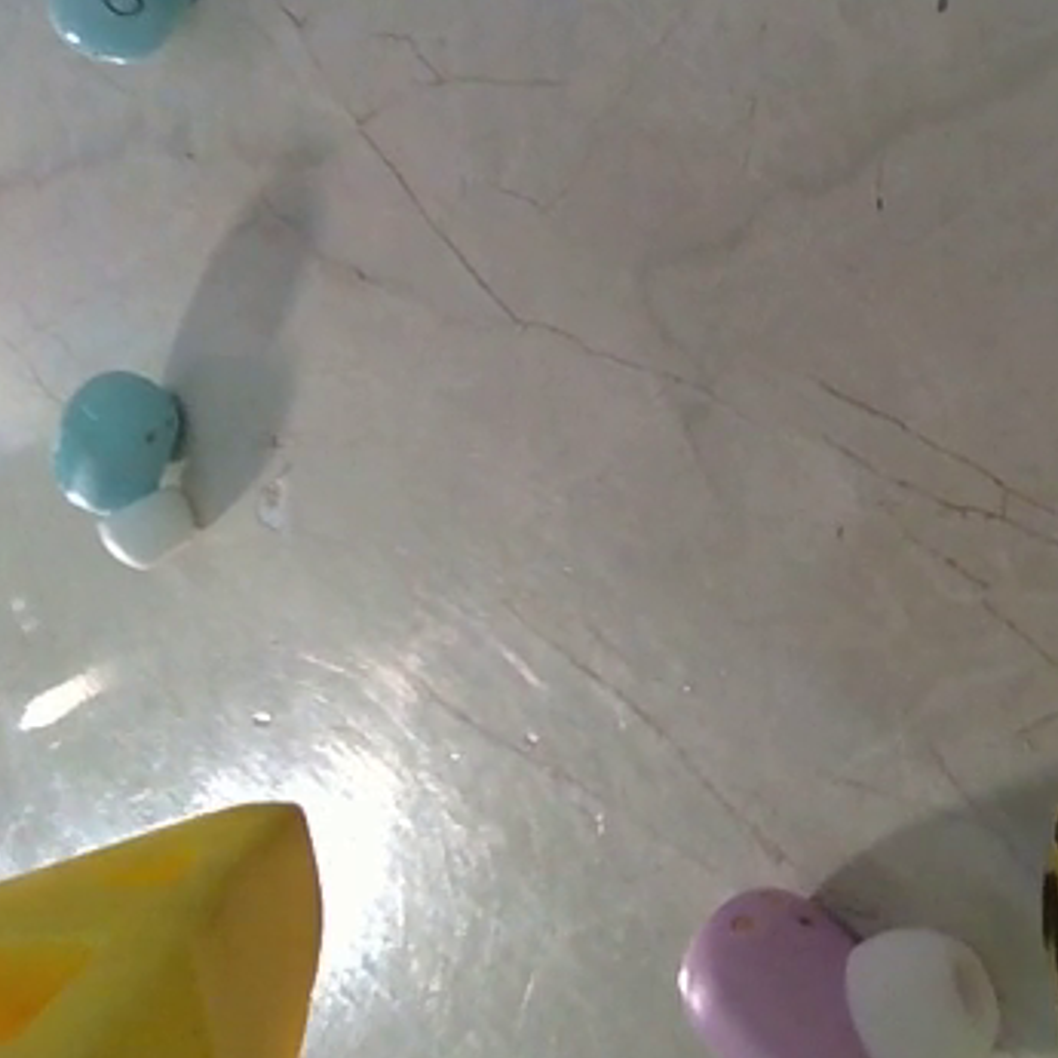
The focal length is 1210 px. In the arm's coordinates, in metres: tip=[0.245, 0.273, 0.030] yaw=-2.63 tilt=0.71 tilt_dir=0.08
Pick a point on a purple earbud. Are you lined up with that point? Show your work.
Purple earbud: pixel (814, 1010)
Spot straight below the gripper: (817, 769)
Gap right in the image ~ 0.005 m
Gap up in the image ~ -0.017 m
Image right, in the arm's axes = (cos(yaw), sin(yaw)) = (cos(-2.63), sin(-2.63)) = (-0.872, -0.490)
Image up, in the arm's axes = (-sin(yaw), cos(yaw)) = (0.490, -0.872)
Move = gap right * image right + gap up * image up = 0.005 * (-0.872, -0.490) + (-0.017) * (0.490, -0.872) = (-0.013, 0.012) m
Target = tip + move = (0.245, 0.273) + (-0.013, 0.012) = (0.232, 0.285) m
Length of the move = sqrt((-0.013)**2 + 0.012**2) = 0.018 m
Lined up (within 0.02 m)? 0.018 < 0.02, so yes
